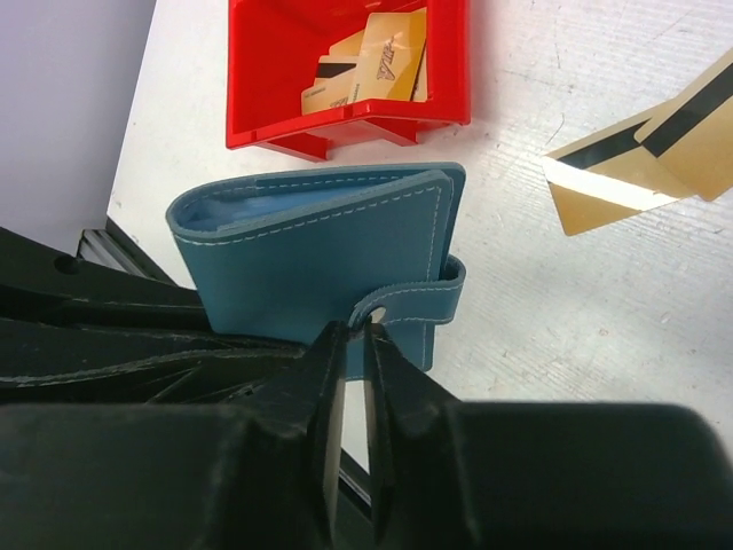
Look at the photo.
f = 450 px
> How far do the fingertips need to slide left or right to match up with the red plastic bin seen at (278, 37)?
Left 6.6 cm.
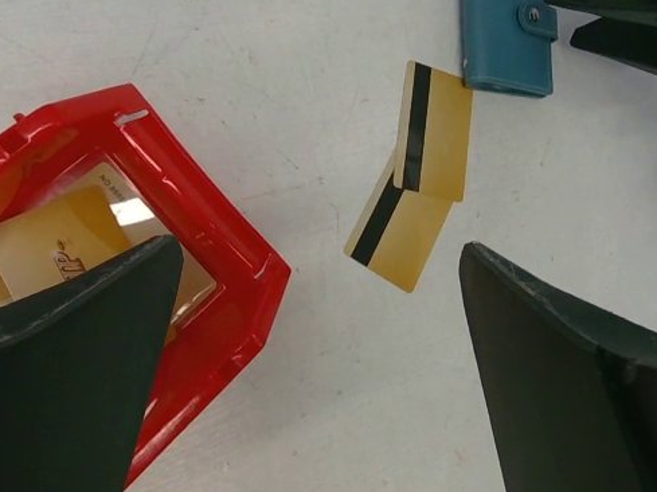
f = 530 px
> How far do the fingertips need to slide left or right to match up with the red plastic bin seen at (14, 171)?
Left 11.2 cm.
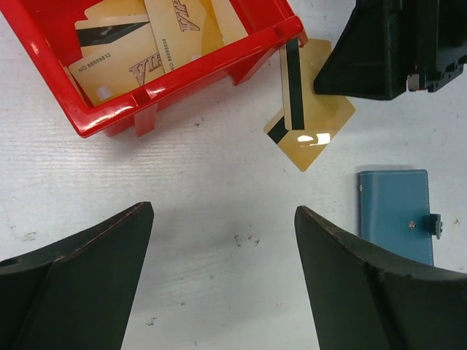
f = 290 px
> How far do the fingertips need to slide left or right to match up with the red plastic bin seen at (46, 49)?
Left 8.2 cm.
